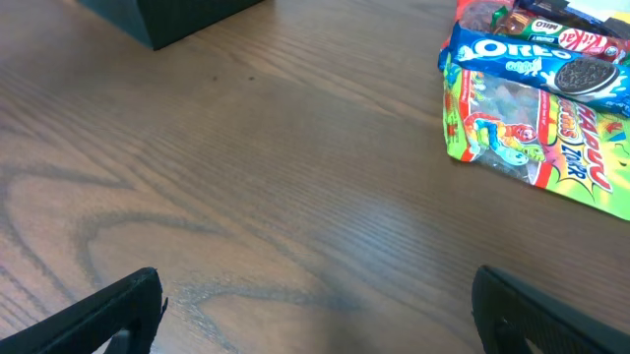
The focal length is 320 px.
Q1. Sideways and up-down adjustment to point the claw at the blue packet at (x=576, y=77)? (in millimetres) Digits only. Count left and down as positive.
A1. (-249, -32)

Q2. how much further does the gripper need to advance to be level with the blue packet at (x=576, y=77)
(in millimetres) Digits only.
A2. 242

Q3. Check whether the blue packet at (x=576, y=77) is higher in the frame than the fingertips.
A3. yes

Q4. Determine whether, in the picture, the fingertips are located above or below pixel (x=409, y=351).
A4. above

